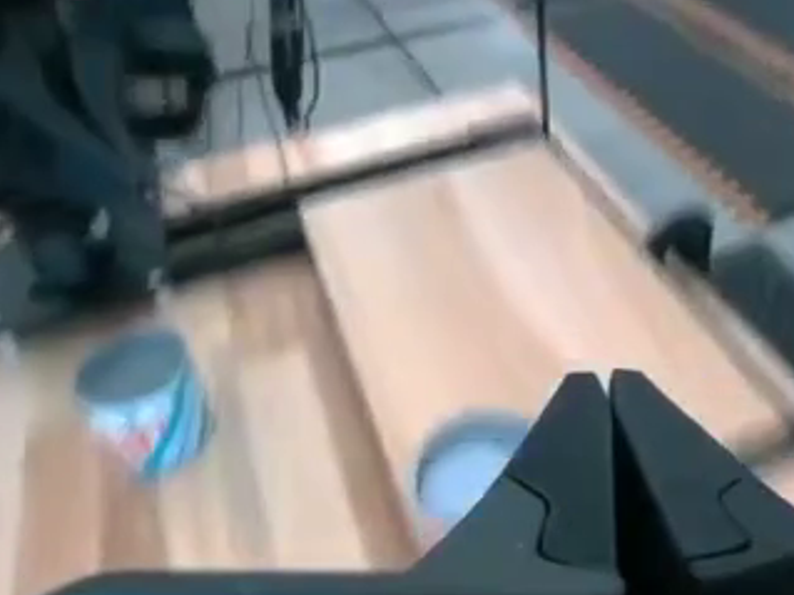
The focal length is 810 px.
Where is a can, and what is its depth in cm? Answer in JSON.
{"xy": [140, 392], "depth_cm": 44.5}
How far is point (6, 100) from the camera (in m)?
0.334
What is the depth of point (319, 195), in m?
0.658
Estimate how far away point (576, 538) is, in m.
0.064
